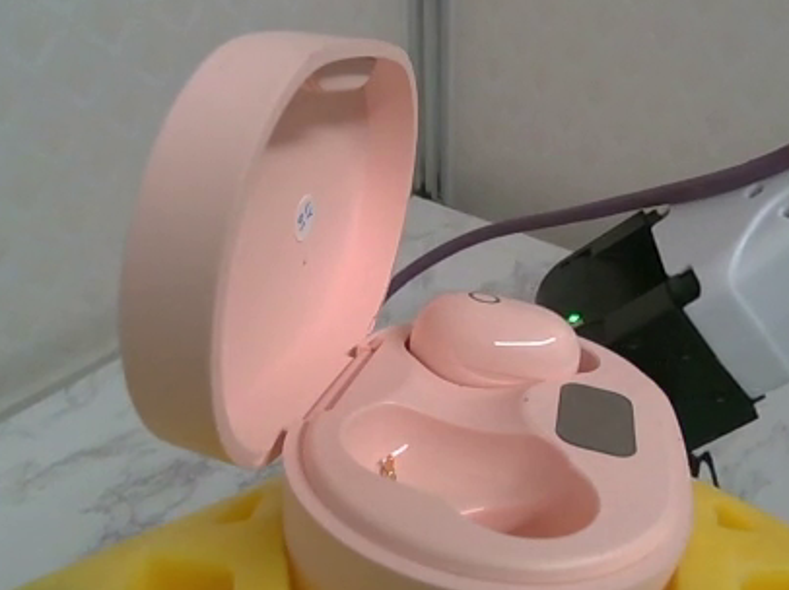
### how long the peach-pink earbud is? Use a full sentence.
The span of the peach-pink earbud along its longest direction is 0.021 metres.

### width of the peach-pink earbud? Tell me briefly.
In reality, the peach-pink earbud is 0.011 metres wide.

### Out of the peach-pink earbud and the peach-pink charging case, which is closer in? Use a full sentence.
Depth-wise, of the peach-pink earbud and the peach-pink charging case, the nearer is the peach-pink charging case.

